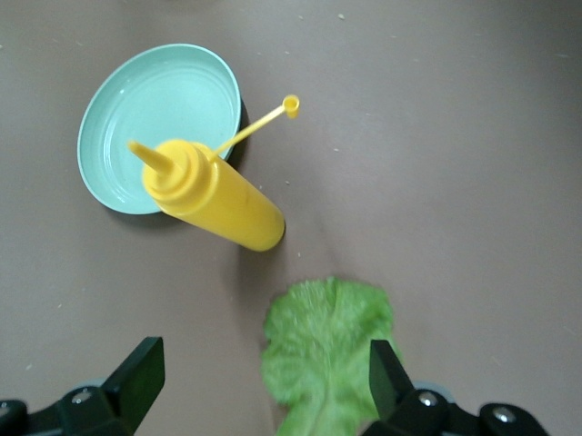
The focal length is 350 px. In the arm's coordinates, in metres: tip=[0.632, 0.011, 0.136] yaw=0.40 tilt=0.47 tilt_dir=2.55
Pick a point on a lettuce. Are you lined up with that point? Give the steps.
Lettuce: at (322, 326)
Where the gripper would land: (318, 335)
Gap right in the picture: about 0.003 m
Gap up in the picture: about 0.007 m
Picture right, in the arm's axes = (cos(yaw), sin(yaw)) = (cos(0.40), sin(0.40)) = (0.921, 0.389)
Picture up, in the arm's axes = (-sin(yaw), cos(yaw)) = (-0.389, 0.921)
Move = gap right * picture right + gap up * picture up = 0.003 * (0.921, 0.389) + 0.007 * (-0.389, 0.921) = (0.000, 0.008) m
Goal = tip + move = (0.632, 0.011) + (0.000, 0.008) = (0.632, 0.019) m
Length of the move = sqrt(0.000^2 + 0.008^2) = 0.008 m
Lined up (within 0.02 m)? 0.008 < 0.02, so yes
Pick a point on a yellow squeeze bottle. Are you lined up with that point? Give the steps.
Yellow squeeze bottle: at (193, 185)
Where the gripper would land: (318, 335)
Gap right in the picture: about -0.040 m
Gap up in the picture: about 0.082 m
Picture right, in the arm's axes = (cos(yaw), sin(yaw)) = (cos(0.40), sin(0.40)) = (0.921, 0.389)
Picture up, in the arm's axes = (-sin(yaw), cos(yaw)) = (-0.389, 0.921)
Move = gap right * picture right + gap up * picture up = -0.040 * (0.921, 0.389) + 0.082 * (-0.389, 0.921) = (-0.069, 0.060) m
Goal = tip + move = (0.632, 0.011) + (-0.069, 0.060) = (0.563, 0.071) m
Length of the move = sqrt((-0.069)^2 + 0.060^2) = 0.091 m
Lined up (within 0.02 m)? 0.091 >= 0.02, so no
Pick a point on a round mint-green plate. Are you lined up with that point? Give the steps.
Round mint-green plate: at (173, 91)
Where the gripper would land: (318, 335)
Gap right in the picture: about -0.164 m
Gap up in the picture: about 0.265 m
Picture right, in the arm's axes = (cos(yaw), sin(yaw)) = (cos(0.40), sin(0.40)) = (0.921, 0.389)
Picture up, in the arm's axes = (-sin(yaw), cos(yaw)) = (-0.389, 0.921)
Move = gap right * picture right + gap up * picture up = -0.164 * (0.921, 0.389) + 0.265 * (-0.389, 0.921) = (-0.254, 0.180) m
Goal = tip + move = (0.632, 0.011) + (-0.254, 0.180) = (0.378, 0.191) m
Length of the move = sqrt((-0.254)^2 + 0.180^2) = 0.311 m
Lined up (within 0.02 m)? 0.311 >= 0.02, so no
